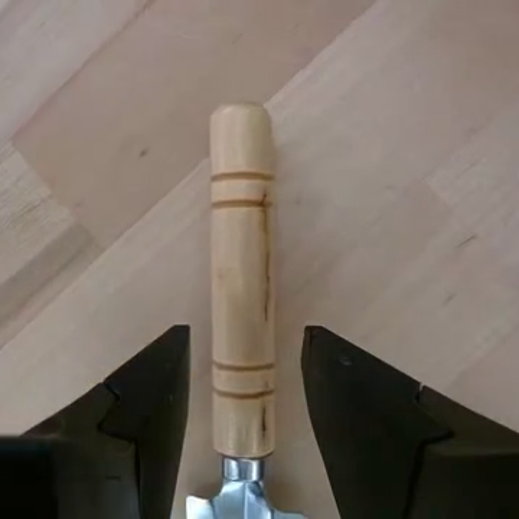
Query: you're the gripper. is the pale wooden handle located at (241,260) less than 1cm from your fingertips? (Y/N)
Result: N
